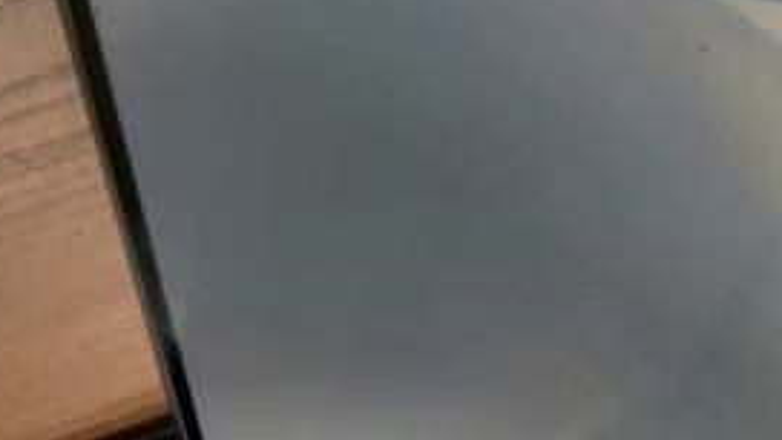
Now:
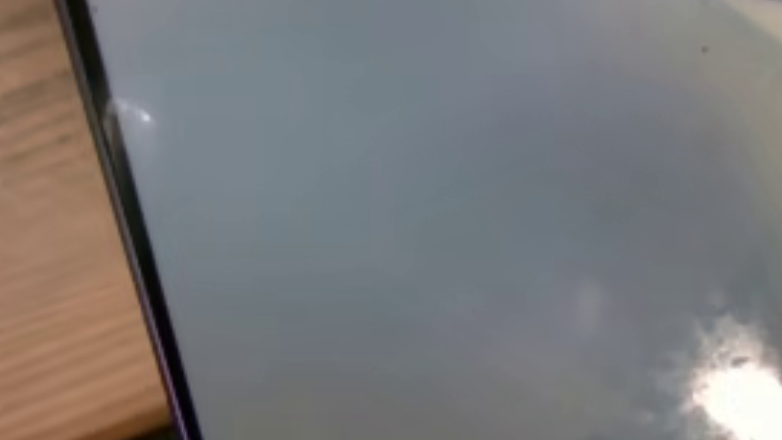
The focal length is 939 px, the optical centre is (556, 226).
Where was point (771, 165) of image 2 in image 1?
moved
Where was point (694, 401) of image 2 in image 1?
moved
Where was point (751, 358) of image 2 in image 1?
moved
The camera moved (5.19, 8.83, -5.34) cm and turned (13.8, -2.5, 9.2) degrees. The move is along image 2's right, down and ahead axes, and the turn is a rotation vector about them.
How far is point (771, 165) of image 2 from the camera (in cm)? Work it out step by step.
Match in image 1: it moved, so can't triangulate
Estimated depth ~ 6.5 cm
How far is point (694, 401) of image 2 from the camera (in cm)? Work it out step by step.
Match in image 1: it moved, so can't triangulate
Estimated depth ~ 7.6 cm
